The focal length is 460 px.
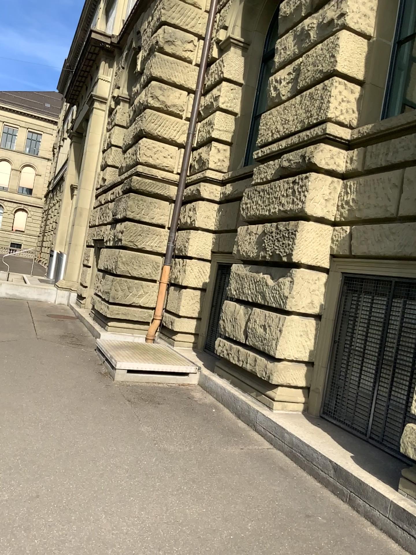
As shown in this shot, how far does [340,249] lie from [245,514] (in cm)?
273

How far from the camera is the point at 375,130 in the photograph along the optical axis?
450cm

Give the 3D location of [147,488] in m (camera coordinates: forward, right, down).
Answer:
(3.18, -0.41, 1.49)

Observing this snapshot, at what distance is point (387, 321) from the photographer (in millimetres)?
4312

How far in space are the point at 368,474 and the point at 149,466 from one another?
169 cm

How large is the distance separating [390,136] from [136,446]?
3.63 meters

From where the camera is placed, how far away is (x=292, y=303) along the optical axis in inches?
194

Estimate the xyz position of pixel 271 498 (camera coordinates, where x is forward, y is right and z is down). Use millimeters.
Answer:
(3350, 462, 1649)

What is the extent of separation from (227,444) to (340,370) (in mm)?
1528

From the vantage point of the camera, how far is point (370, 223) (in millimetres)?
4410

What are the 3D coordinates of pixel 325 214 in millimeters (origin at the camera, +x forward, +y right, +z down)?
(4918, 1255, -605)

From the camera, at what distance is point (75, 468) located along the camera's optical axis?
3285mm

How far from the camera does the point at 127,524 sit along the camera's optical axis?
2.73 meters

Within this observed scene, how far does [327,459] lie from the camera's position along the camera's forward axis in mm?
3732

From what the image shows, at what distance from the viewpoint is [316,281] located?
4.91 m

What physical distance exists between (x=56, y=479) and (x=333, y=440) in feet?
8.14

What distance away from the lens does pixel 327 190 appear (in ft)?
16.2
